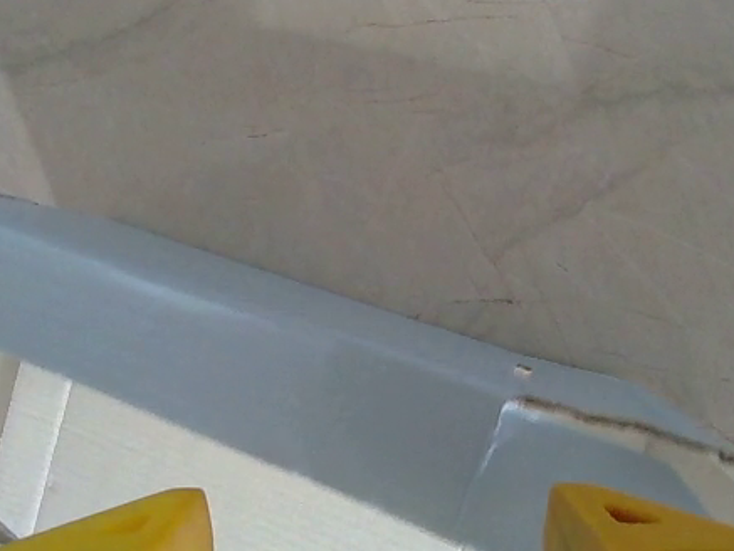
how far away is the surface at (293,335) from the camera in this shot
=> ~139 mm
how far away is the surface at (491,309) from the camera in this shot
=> ~254 mm
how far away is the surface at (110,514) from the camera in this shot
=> ~82 mm
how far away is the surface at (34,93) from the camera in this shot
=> ~315 mm
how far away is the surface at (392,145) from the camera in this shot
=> ~266 mm
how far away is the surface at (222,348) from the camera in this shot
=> ~144 mm
